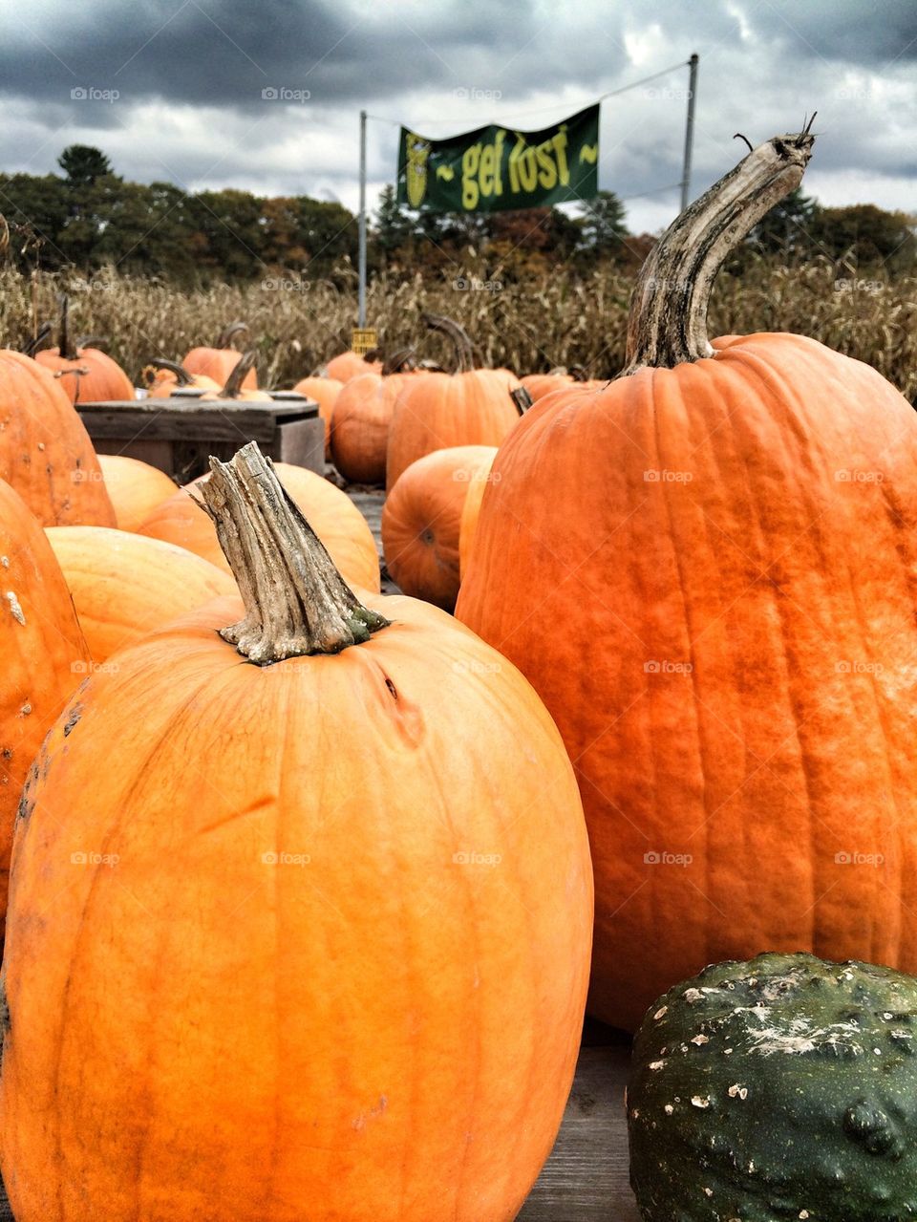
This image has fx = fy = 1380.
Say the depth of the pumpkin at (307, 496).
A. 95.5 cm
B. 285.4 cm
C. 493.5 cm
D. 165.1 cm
D.
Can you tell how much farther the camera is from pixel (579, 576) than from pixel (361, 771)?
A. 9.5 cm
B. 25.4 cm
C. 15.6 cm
C.
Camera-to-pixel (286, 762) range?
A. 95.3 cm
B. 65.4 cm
A.
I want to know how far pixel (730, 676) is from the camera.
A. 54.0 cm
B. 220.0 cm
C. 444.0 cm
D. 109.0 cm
D.
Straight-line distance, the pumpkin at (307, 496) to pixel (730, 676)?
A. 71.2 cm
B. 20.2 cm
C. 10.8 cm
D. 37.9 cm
A.
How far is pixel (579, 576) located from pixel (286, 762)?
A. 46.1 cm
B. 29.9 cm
B.
